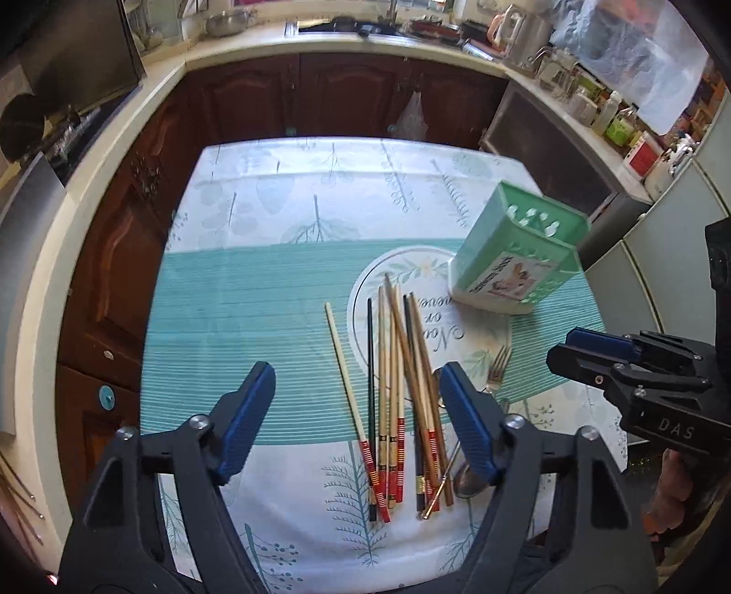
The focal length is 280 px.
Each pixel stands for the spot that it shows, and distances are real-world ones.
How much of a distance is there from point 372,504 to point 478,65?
1237mm

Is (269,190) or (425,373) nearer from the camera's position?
(425,373)

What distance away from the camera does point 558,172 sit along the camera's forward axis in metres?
0.644

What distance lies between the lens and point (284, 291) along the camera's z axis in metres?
0.292

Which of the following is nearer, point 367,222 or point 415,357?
point 415,357

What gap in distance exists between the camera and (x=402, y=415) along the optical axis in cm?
24.5

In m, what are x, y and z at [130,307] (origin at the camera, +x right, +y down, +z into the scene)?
(-0.397, 0.030, 0.364)

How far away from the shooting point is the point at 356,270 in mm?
329

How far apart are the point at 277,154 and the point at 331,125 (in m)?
0.507

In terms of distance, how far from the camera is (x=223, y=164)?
0.390 meters

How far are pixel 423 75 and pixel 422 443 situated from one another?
0.986 metres

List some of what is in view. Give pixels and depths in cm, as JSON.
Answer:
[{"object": "fork", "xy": [496, 366], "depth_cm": 29.7}, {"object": "green perforated utensil holder", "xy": [516, 256], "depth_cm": 24.1}]

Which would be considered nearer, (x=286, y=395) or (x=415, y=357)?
(x=286, y=395)

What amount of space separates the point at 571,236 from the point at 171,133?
83.0cm

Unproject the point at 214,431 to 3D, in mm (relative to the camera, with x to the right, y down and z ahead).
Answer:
(-47, 45, 73)

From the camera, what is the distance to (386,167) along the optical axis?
443 millimetres

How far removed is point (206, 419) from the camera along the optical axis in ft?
0.247

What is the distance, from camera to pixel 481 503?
20.4 cm
